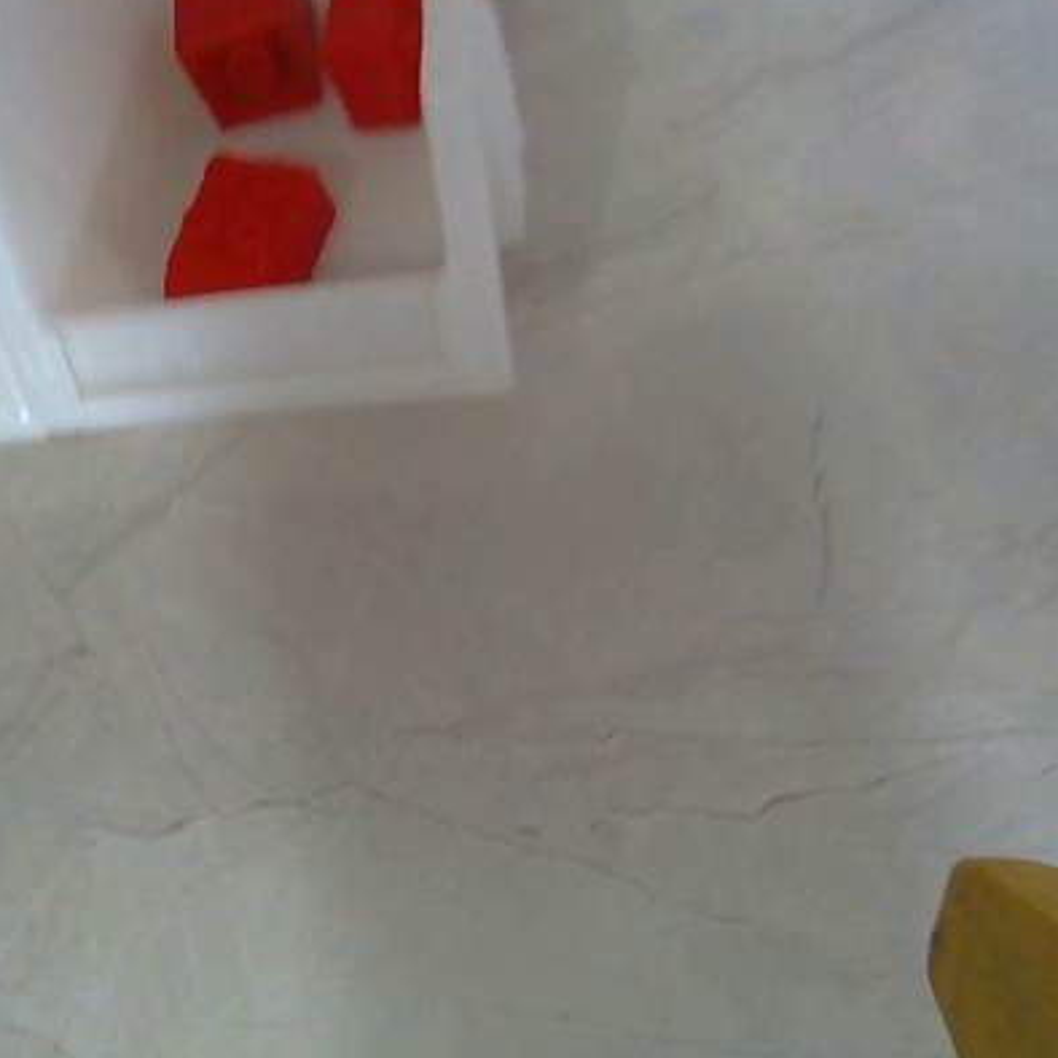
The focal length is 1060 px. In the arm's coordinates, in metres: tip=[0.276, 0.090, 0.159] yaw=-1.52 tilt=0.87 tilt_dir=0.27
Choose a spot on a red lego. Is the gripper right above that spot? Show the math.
Red lego: at (261, 216)
Going straight down, the gripper lands at: (590, 938)
Gap right in the image: about -0.069 m
Gap up in the image: about 0.176 m
Image right, in the arm's axes = (cos(yaw), sin(yaw)) = (cos(-1.52), sin(-1.52)) = (0.051, -0.999)
Image up, in the arm's axes = (-sin(yaw), cos(yaw)) = (0.999, 0.051)
Move = gap right * image right + gap up * image up = -0.069 * (0.051, -0.999) + 0.176 * (0.999, 0.051) = (0.172, 0.078) m
Target = tip + move = (0.276, 0.090) + (0.172, 0.078) = (0.448, 0.168) m
Distance to move = sqrt(0.172^2 + 0.078^2) = 0.189 m
Lined up (within 0.02 m)? 0.189 >= 0.02, so no
